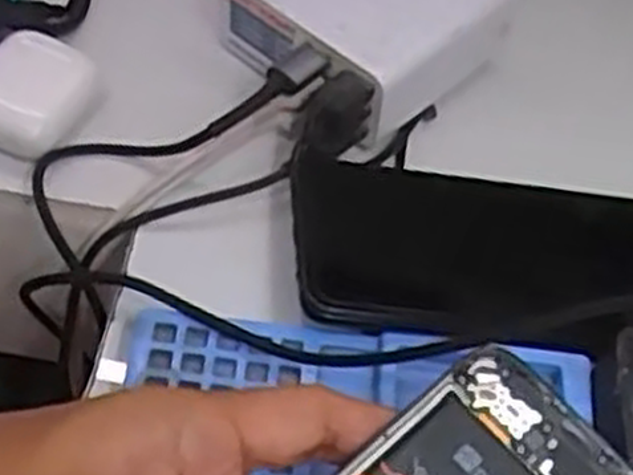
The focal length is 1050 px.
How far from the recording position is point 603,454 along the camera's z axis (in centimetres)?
28.5

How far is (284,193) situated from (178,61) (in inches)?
3.58

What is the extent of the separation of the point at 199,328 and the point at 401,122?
0.132 m

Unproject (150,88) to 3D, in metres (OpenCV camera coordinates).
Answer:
(-0.068, -0.060, 0.431)

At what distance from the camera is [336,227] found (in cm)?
41.4

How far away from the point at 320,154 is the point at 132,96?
0.288 feet

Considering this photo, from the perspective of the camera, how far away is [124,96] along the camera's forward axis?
0.432 m

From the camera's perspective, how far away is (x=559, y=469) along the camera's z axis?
11.11 inches

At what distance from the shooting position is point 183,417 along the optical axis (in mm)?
256

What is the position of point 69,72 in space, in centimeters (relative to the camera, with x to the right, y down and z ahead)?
(-9.4, -6.2, 39.7)

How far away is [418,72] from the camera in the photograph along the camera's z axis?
40.6 cm

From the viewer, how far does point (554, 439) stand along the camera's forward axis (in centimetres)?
28.5

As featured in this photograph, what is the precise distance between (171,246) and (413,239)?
0.096 metres

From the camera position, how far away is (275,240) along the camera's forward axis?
0.408m

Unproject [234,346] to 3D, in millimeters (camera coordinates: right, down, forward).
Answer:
(-27, 36, 340)

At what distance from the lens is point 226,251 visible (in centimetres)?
39.9
